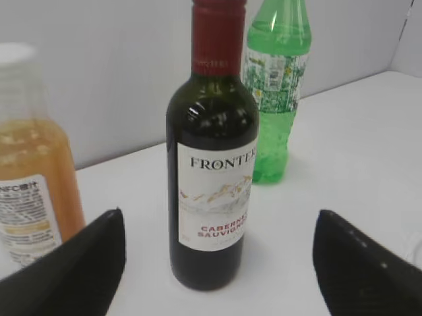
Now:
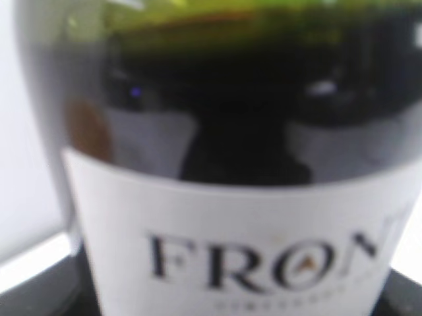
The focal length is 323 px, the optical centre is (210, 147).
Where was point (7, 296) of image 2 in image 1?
on the gripper
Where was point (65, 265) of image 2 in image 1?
on the gripper
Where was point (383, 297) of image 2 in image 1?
on the gripper
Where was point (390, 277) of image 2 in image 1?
on the gripper
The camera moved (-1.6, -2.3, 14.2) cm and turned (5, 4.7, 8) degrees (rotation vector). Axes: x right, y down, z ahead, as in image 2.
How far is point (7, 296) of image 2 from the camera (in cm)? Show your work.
Same point in image 1: it moves with the camera, so can't triangulate
Estimated depth ≈ 6.6 cm
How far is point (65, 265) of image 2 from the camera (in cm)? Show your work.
Same point in image 1: it moves with the camera, so can't triangulate
Estimated depth ≈ 8.1 cm
